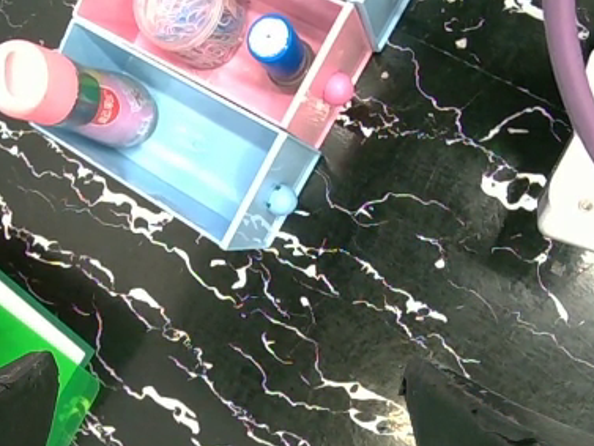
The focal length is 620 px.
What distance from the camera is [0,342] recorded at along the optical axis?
0.47 m

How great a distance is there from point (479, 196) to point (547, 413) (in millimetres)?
137

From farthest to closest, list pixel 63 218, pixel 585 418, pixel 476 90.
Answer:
pixel 63 218, pixel 476 90, pixel 585 418

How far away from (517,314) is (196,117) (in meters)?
0.25

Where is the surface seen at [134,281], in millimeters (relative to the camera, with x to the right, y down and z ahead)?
(-121, 43, 448)

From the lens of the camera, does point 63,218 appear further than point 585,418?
Yes

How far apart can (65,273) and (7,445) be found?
0.38 meters

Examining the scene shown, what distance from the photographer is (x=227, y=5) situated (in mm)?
398

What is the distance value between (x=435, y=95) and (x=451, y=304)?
132 millimetres

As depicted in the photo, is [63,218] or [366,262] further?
[63,218]

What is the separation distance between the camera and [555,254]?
0.38 m

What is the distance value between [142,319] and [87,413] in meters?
0.09

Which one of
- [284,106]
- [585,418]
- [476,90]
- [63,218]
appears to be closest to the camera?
[585,418]

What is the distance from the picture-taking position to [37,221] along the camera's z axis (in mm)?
475

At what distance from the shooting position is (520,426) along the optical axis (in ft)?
0.32

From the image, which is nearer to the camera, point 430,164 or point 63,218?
point 430,164

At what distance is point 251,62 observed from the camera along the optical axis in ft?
1.42

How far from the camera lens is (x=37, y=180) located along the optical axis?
1.567ft

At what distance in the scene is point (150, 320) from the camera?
1.452ft

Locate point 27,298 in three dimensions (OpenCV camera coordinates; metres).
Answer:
(-0.213, 0.059, 0.466)

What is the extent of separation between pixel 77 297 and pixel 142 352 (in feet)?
0.23

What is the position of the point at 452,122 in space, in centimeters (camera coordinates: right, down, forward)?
(9.6, -6.2, 40.1)

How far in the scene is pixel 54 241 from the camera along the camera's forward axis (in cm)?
46.9
